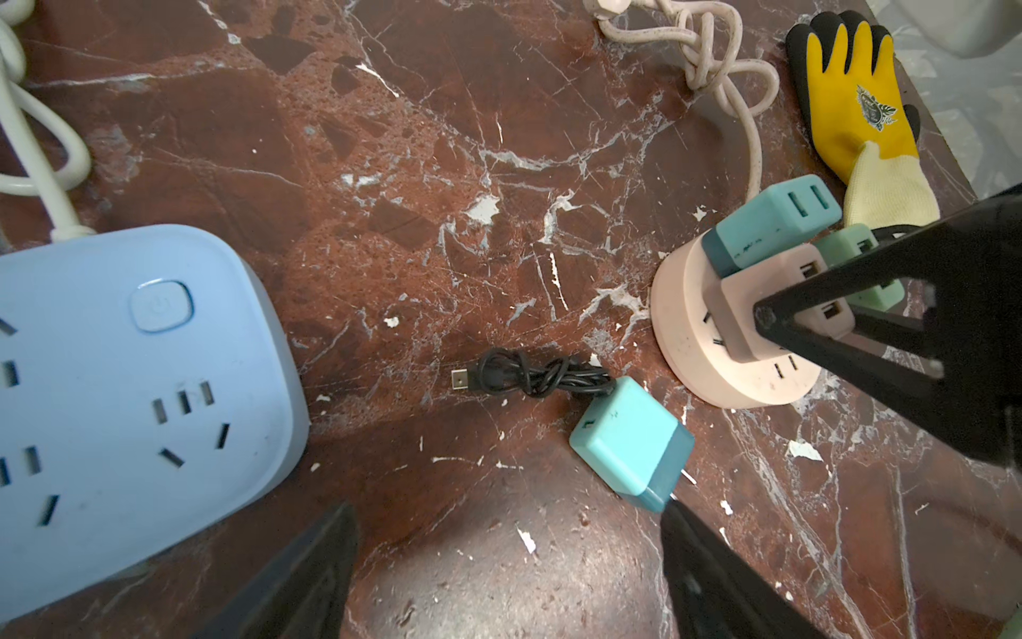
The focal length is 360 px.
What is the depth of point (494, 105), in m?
0.222
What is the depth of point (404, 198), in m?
0.188
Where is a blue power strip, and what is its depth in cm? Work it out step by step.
Position in the image: (139, 387)
Edges: (155, 225), (155, 554)
Apparent span = 554 - 225 = 329 px
Real span ~ 9.9 cm
Depth = focal length * real span / apparent span = 360 * 9.9 / 329 = 10.8 cm
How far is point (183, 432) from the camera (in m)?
0.112
